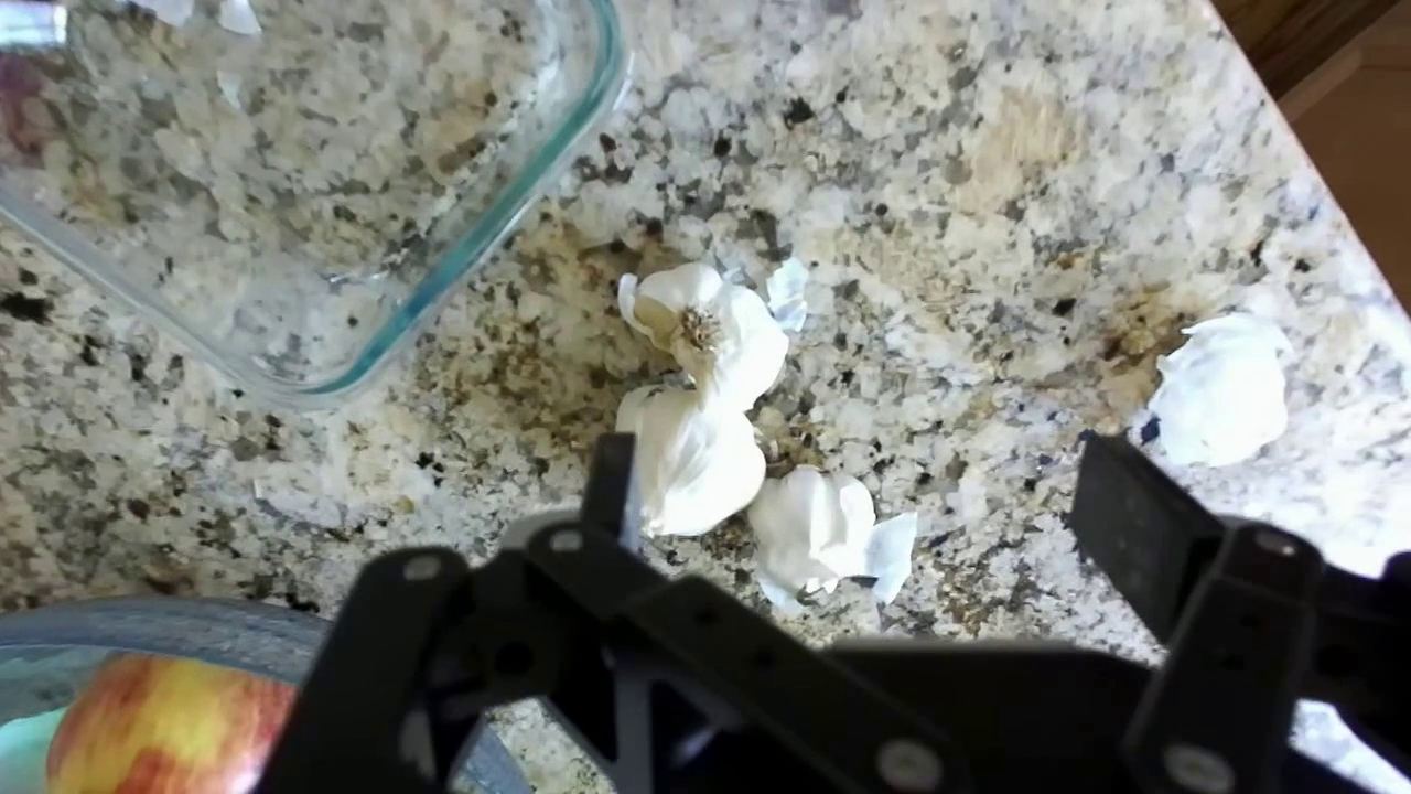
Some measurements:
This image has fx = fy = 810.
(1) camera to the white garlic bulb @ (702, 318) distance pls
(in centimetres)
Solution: about 27.2 cm
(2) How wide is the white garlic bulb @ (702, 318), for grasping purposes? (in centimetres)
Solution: about 3.3 cm
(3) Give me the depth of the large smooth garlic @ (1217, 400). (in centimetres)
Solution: about 30.8 cm
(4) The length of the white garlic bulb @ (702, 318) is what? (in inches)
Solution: about 2.2 in
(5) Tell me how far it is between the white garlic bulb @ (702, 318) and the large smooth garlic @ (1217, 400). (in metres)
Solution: about 0.201 m
